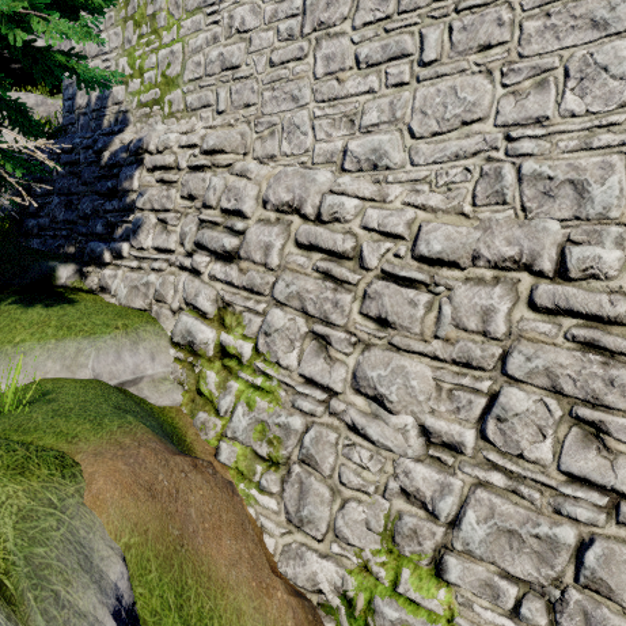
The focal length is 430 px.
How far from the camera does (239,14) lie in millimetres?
6369

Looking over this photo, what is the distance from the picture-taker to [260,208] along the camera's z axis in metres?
5.60

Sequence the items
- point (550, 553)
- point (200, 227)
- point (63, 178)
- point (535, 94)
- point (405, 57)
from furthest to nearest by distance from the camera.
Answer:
point (63, 178) → point (200, 227) → point (405, 57) → point (535, 94) → point (550, 553)

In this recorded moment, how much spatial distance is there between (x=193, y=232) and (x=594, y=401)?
211 inches

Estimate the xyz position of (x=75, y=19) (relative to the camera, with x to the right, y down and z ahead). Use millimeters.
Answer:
(-3151, -3930, 6115)

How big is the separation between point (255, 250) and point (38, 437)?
296 centimetres

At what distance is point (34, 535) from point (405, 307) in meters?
3.31

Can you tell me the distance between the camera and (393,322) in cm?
432

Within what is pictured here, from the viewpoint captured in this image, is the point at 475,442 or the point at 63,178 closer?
the point at 475,442

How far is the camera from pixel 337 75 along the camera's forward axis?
5266 mm

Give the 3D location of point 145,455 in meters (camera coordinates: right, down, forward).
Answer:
(-1.34, 1.16, 3.65)

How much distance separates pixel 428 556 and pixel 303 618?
126 centimetres

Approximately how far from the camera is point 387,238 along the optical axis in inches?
178

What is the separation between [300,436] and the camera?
493cm

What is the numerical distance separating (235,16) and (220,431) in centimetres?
585

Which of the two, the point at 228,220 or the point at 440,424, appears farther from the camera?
the point at 228,220

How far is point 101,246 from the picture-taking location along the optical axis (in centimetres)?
794

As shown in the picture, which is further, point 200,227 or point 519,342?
point 200,227

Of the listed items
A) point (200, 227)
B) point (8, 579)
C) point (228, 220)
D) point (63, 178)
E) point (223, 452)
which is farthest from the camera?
point (63, 178)

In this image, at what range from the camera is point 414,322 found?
166 inches

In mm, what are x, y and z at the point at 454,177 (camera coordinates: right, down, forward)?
(1459, -1391, 4349)

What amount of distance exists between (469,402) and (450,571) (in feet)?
4.95

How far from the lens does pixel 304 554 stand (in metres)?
4.66
